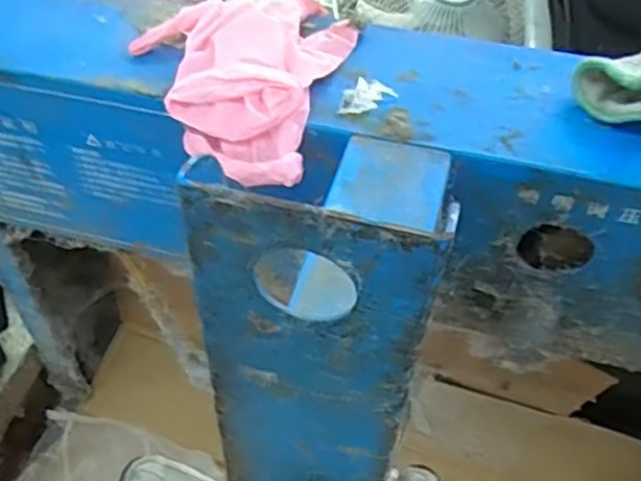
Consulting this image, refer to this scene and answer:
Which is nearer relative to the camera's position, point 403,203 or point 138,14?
point 403,203

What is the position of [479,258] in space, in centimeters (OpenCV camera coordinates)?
(9.4, 1.1, 40.6)

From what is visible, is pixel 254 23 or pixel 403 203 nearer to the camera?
pixel 403 203

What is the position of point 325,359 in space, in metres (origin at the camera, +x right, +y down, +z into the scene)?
(0.001, 0.032, 0.176)

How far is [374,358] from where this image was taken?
169 millimetres

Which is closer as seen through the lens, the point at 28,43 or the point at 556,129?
the point at 556,129

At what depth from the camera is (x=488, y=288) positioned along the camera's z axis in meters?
0.42

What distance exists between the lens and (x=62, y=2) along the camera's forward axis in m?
0.45

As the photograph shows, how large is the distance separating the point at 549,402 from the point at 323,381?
479 millimetres

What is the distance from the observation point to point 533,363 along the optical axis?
406 millimetres

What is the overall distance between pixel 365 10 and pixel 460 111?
14.89 inches

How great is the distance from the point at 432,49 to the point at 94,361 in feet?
1.68

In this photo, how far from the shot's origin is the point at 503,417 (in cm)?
64.8

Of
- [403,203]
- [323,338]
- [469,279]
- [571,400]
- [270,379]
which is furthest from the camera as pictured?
[571,400]

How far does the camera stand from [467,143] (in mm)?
365

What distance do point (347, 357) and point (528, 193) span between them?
22.8 centimetres

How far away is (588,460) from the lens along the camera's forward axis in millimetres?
647

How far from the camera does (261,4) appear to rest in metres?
0.40

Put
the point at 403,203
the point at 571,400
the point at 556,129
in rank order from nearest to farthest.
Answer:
1. the point at 403,203
2. the point at 556,129
3. the point at 571,400

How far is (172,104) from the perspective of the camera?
372 millimetres

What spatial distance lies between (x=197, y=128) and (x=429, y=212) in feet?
0.45

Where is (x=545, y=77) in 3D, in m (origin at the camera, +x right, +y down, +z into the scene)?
(0.129, -0.093, 0.404)

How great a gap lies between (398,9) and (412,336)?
0.63 m
